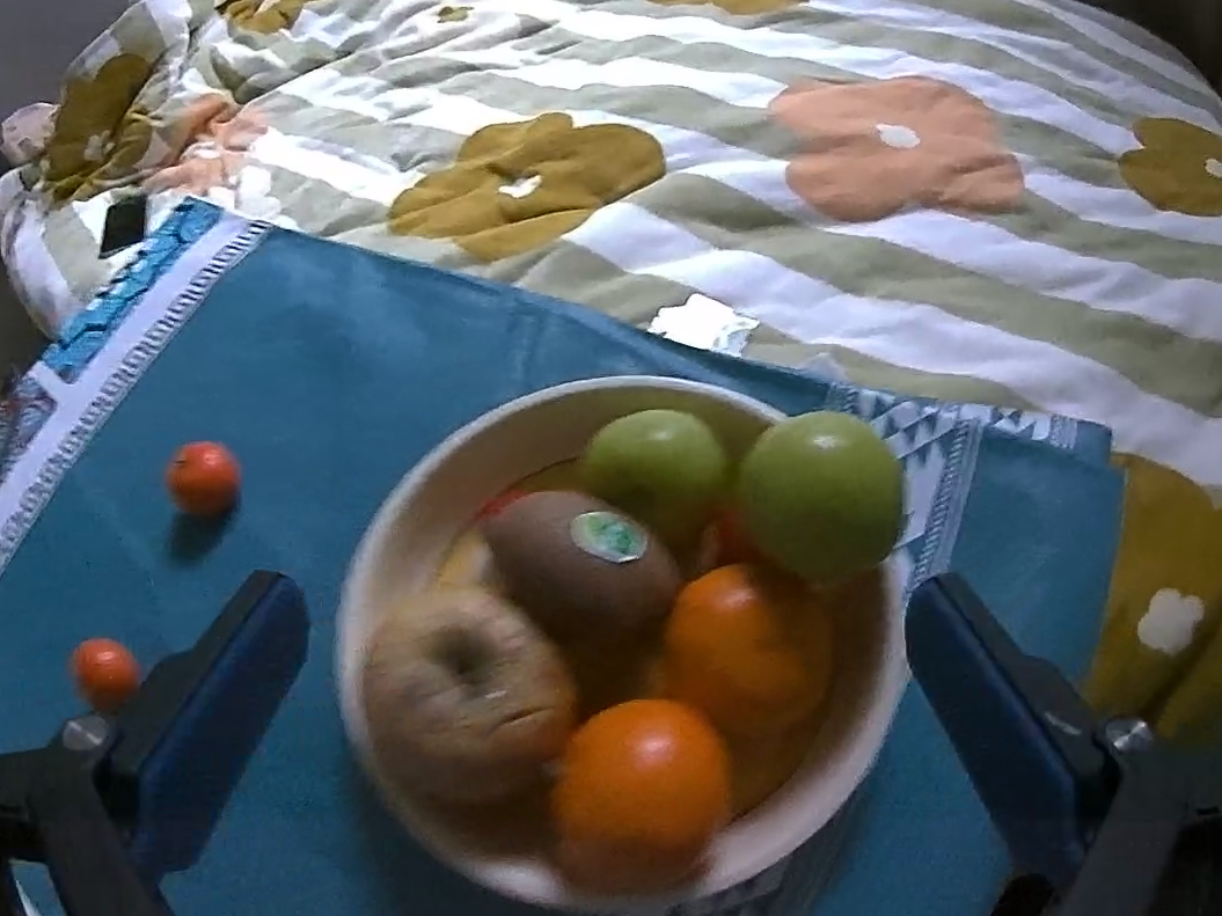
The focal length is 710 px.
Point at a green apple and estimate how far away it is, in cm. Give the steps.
Location: (816, 489)
Endpoints: (765, 555), (881, 438)
Apparent size = √((881 − 765)² + (555 − 438)²) = 165 px
Actual size ≈ 5.1 cm
Depth = focal length × actual size ÷ apparent size = 710 × 5.1 ÷ 165 = 21.9 cm
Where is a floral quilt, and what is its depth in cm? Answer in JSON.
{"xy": [937, 181], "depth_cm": 63.5}
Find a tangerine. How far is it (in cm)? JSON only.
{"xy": [642, 792], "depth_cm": 16.6}
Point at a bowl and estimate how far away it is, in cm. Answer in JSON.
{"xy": [499, 844], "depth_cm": 19.3}
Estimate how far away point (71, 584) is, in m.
0.31
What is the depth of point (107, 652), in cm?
25.0
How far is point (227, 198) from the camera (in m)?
0.85
